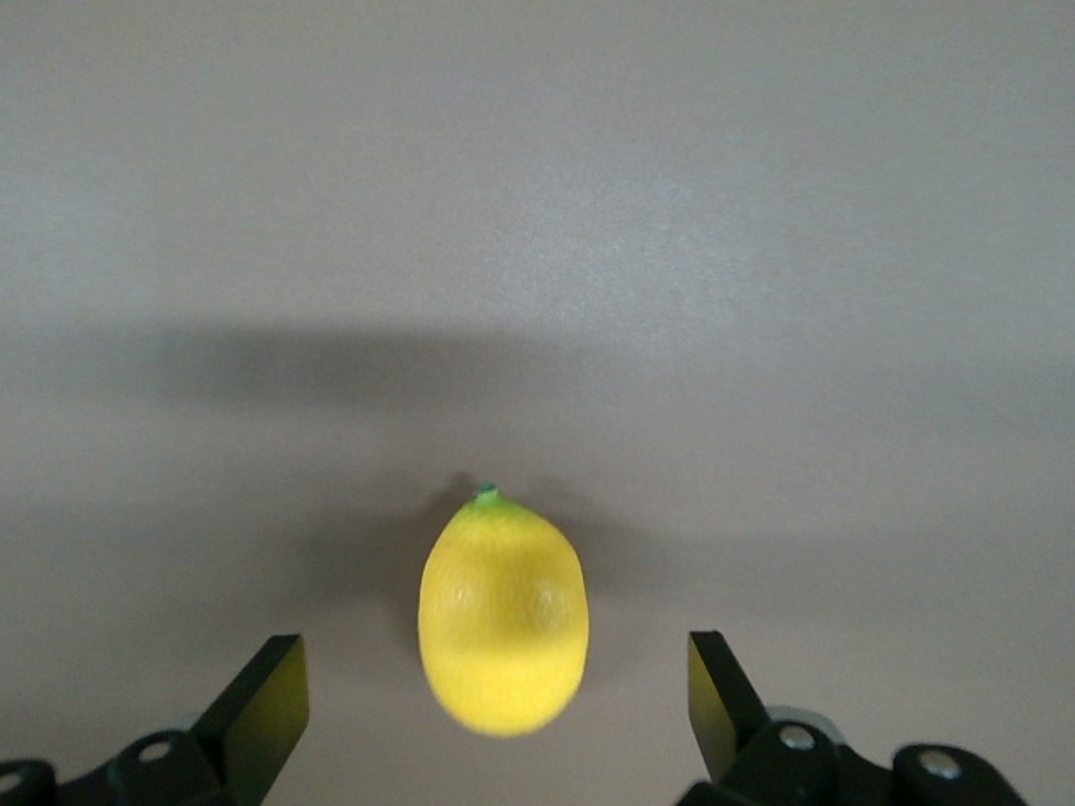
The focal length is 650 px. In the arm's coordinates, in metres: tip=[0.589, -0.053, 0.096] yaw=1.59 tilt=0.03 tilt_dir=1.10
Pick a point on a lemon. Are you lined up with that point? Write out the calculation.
Lemon: at (504, 613)
Spot straight below the gripper: (502, 577)
Offset right in the picture ≈ 0.001 m
Offset up in the picture ≈ -0.010 m
Picture right, in the arm's axes = (cos(yaw), sin(yaw)) = (cos(1.59), sin(1.59)) = (-0.019, 1.000)
Picture up, in the arm's axes = (-sin(yaw), cos(yaw)) = (-1.000, -0.019)
Move = offset right · picture right + offset up · picture up = 0.001 · (-0.019, 1.000) + (-0.010) · (-1.000, -0.019) = (0.010, 0.001) m
Goal = tip + move = (0.589, -0.053) + (0.010, 0.001) = (0.599, -0.052) m
Length of the move = √(0.010² + 0.001²) = 0.010 m
Lined up (within 0.02 m)? 0.010 < 0.02, so yes
